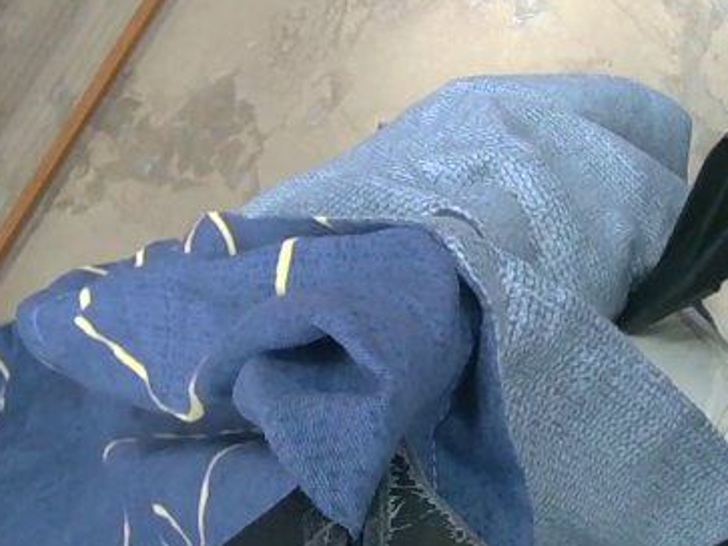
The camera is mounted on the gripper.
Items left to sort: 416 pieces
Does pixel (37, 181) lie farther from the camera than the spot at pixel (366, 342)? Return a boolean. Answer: True
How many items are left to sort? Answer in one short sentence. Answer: There are 416 pieces left to sort.
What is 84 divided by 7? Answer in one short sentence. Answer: 84 divided by 7 is 12.
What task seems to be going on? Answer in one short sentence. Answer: A gripper seems to be handling pieces of fabric.
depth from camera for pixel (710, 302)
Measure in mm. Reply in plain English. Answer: Roughly 503mm.
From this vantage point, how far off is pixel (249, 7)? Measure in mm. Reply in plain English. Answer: 621mm.
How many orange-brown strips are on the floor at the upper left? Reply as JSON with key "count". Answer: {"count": 1}
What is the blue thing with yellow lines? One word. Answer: Cloth
